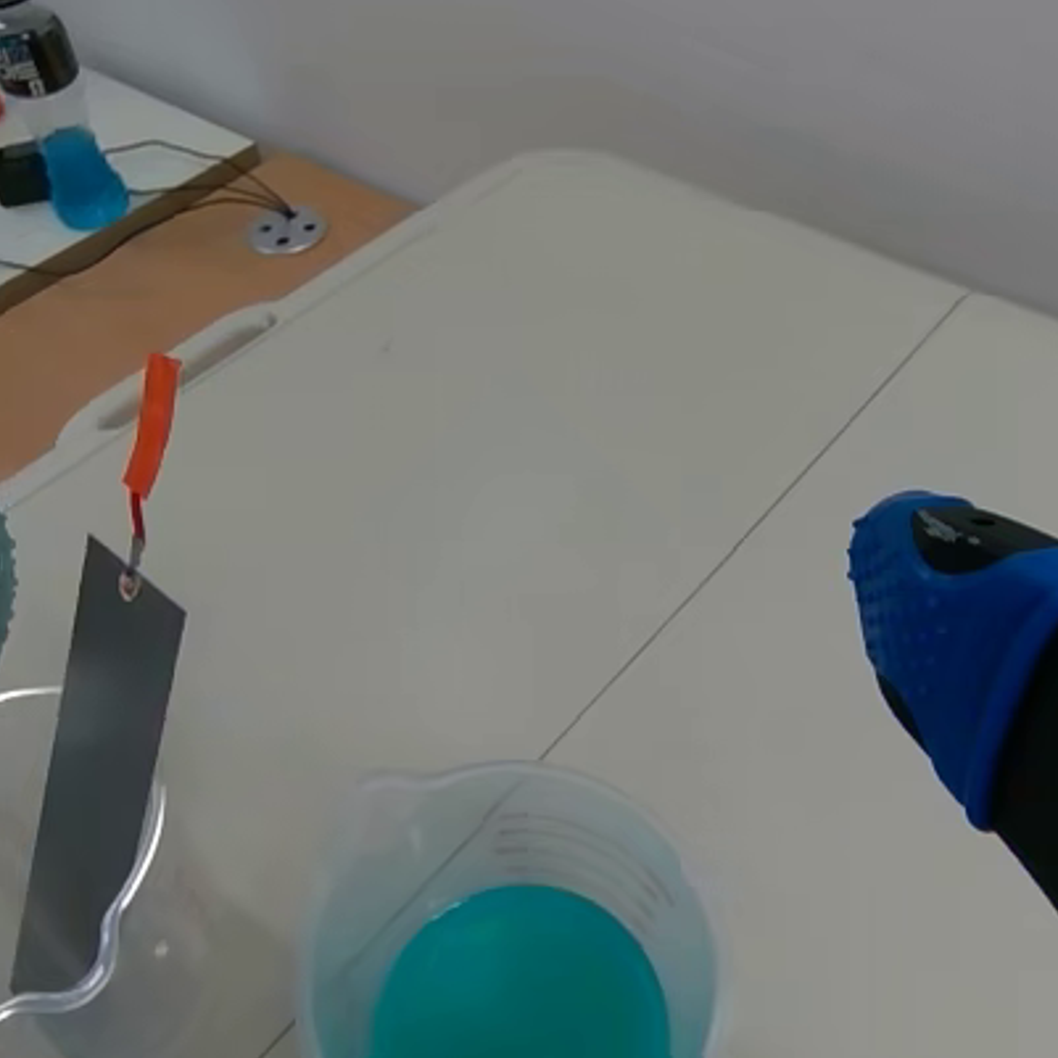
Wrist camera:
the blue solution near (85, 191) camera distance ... 961 millimeters.
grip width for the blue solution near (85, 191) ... 61 millimeters.
